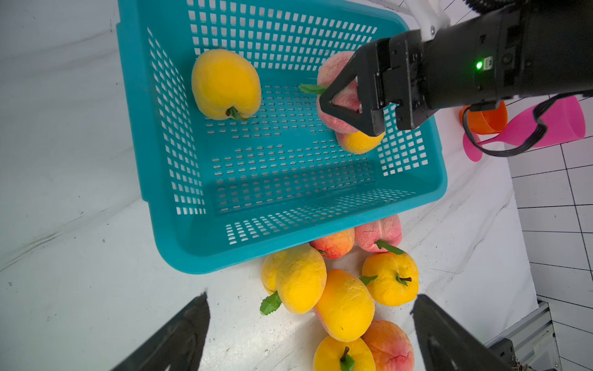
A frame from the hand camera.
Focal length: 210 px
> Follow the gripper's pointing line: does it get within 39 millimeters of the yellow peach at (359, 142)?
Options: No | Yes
No
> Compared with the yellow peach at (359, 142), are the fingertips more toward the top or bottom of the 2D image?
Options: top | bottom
bottom
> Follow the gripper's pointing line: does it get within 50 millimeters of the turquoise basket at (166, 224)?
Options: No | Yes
No
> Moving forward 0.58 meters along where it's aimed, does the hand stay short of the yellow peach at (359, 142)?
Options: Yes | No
No
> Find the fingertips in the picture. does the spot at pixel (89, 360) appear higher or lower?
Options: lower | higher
lower
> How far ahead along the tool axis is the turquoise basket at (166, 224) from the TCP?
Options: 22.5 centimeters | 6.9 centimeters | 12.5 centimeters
6.9 centimeters
